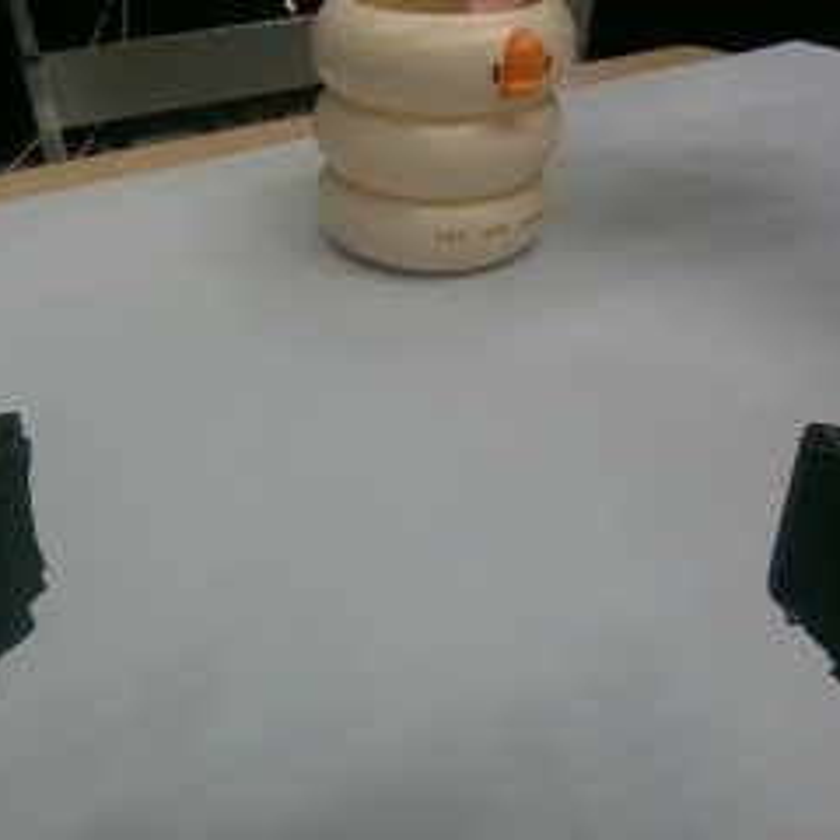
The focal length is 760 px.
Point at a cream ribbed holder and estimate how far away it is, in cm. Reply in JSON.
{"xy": [439, 106], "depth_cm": 27.4}
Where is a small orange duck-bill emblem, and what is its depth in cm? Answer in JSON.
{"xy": [526, 64], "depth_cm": 26.5}
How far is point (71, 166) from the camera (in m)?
0.478
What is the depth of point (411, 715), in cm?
17.0
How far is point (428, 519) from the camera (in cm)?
21.5
